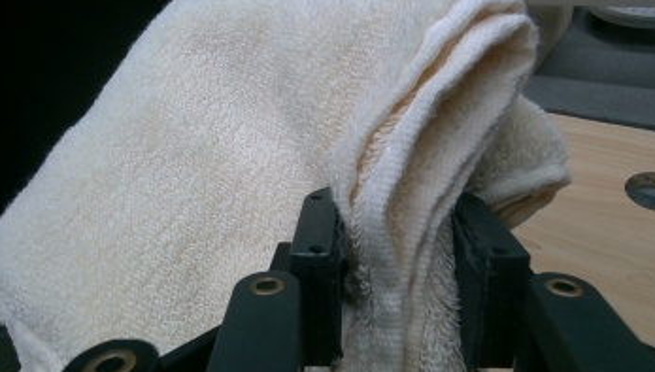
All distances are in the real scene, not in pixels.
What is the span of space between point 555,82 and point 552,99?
0.11 meters

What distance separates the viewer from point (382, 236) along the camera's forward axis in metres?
0.07

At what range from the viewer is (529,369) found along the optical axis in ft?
0.22

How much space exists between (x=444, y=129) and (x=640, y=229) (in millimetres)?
335

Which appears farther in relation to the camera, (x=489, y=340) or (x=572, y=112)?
(x=572, y=112)

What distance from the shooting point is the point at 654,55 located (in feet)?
4.63

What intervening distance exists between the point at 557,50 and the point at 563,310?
1876 mm

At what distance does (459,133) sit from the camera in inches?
3.02

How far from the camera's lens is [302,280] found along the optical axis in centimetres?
7.4

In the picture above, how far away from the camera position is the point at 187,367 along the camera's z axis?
0.211 feet

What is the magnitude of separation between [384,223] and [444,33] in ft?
0.12

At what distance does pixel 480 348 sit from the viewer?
0.07m

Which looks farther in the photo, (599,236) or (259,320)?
(599,236)

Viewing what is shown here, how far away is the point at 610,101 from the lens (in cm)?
130.0

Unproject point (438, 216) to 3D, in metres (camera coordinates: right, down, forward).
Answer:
(0.021, 0.006, 0.077)

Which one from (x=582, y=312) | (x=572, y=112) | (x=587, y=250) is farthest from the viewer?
(x=572, y=112)

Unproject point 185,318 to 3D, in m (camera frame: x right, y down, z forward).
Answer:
(-0.032, 0.030, 0.096)
